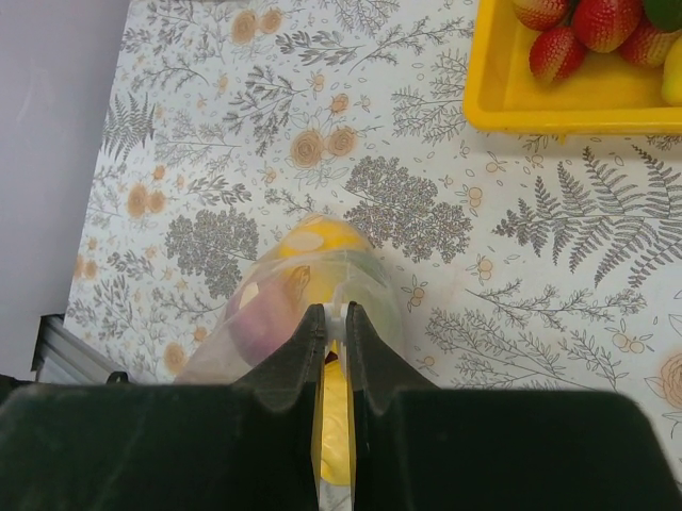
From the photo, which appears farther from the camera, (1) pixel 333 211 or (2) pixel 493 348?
(1) pixel 333 211

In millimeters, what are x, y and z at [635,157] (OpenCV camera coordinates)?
(206, -72, 289)

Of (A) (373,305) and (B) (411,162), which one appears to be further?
(B) (411,162)

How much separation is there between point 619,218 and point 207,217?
16.13 inches

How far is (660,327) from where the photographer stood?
278 millimetres

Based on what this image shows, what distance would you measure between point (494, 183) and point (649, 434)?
32.7 centimetres

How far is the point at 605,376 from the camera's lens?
0.292m

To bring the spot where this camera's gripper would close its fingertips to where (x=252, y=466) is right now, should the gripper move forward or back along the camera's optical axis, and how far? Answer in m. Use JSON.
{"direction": "back", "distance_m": 0.109}

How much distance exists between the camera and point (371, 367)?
0.088 m

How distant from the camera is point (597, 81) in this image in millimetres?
298

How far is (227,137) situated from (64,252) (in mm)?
377

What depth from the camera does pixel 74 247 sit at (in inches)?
26.37

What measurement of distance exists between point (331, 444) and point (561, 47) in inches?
11.70

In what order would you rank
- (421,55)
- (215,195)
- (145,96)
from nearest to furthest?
(421,55) → (215,195) → (145,96)

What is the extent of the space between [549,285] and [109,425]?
0.330 meters

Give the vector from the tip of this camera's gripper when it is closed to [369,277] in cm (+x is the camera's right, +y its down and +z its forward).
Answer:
(2.0, -0.8, 13.5)

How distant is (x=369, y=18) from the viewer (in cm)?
40.0

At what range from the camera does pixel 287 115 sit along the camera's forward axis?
44.4 centimetres

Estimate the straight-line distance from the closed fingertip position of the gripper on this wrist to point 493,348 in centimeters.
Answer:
22.4

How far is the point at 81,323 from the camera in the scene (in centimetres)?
62.0

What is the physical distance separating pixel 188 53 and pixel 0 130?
27.4 centimetres

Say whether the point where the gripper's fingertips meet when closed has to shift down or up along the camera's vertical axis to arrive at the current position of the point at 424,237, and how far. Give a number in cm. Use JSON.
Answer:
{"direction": "up", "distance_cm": 3.8}

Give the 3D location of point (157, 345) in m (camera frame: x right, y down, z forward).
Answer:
(-0.235, 0.109, 0.532)

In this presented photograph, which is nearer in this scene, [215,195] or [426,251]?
[426,251]

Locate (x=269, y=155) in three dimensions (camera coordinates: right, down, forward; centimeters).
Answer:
(-7.8, -11.3, 45.3)

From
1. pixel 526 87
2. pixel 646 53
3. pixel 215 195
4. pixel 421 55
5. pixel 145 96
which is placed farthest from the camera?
pixel 145 96

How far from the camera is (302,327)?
0.386ft
